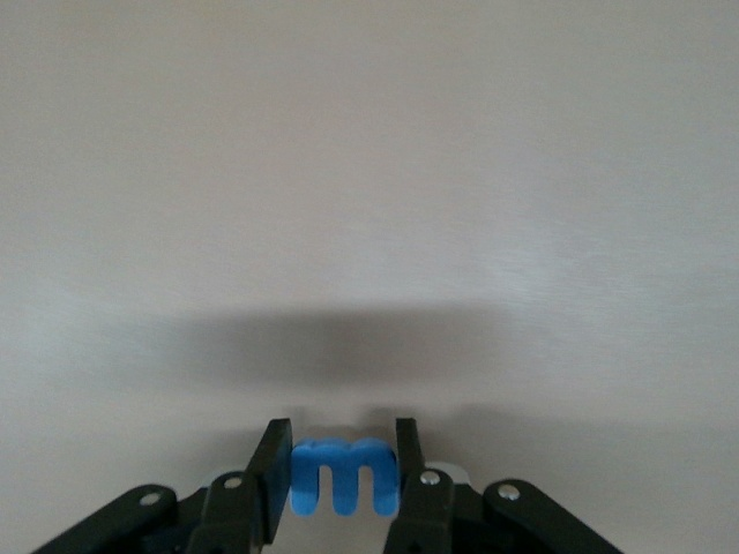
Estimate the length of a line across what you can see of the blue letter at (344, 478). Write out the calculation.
Actual size ≈ 2.4 cm
Endpoints: (344, 441), (344, 516)
Apparent size = 516 − 441 = 75 px
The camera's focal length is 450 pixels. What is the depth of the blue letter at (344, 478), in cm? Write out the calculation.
Distance = focal length × actual size ÷ apparent size = 450 × 2.4 ÷ 75 = 14.4 cm
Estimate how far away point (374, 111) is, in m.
0.189
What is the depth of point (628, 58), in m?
0.178
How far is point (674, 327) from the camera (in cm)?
16.7
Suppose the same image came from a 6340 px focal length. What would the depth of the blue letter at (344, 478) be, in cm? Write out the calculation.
Distance = focal length × actual size ÷ apparent size = 6340 × 2.4 ÷ 75 = 202.9 cm
